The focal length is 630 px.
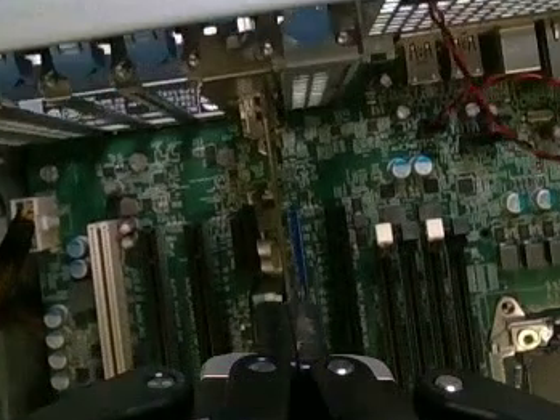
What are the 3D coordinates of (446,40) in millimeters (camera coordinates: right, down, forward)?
(66, -67, 249)

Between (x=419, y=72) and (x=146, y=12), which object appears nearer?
(x=146, y=12)

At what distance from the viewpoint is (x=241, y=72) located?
6.75 inches

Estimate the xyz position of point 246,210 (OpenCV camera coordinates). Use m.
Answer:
(-0.015, 0.000, 0.280)

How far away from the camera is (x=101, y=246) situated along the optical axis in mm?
272

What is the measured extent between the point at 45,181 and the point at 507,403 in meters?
0.232

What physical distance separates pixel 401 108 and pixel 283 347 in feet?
0.554

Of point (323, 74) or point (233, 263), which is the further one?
point (233, 263)

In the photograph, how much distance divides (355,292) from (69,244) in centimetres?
12.7

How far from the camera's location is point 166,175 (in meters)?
0.282

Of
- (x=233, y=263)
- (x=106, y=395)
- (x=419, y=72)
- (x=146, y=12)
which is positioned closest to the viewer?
(x=106, y=395)

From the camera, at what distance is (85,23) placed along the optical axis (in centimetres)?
12.7

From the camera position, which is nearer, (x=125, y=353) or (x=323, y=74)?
(x=323, y=74)

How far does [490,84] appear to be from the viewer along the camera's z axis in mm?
269

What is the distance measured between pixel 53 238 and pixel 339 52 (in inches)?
6.53

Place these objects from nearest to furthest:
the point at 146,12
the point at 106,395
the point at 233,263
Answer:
the point at 106,395
the point at 146,12
the point at 233,263

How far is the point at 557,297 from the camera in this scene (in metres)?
0.278

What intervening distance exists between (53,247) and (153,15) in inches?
6.93

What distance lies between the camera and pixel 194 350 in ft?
0.924

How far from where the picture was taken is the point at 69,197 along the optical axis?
283 millimetres

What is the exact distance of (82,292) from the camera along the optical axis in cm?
28.3

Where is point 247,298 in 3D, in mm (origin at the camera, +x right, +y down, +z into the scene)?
(-15, 39, 284)

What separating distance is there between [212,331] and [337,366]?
0.165 metres
